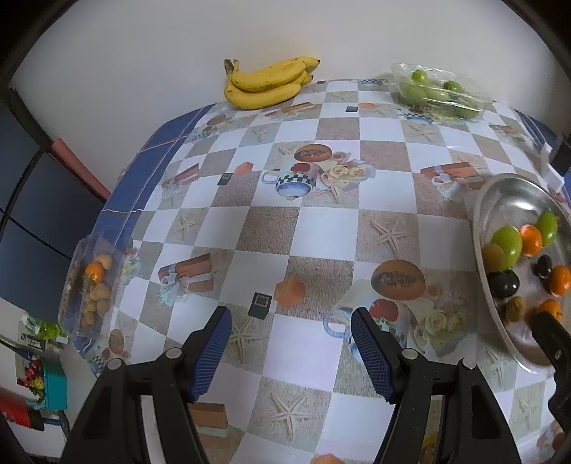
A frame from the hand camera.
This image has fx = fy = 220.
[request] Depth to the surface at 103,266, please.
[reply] 0.302 meters
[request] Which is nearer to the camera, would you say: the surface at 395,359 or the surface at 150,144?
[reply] the surface at 395,359
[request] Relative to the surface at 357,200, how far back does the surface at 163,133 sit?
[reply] 0.286 meters
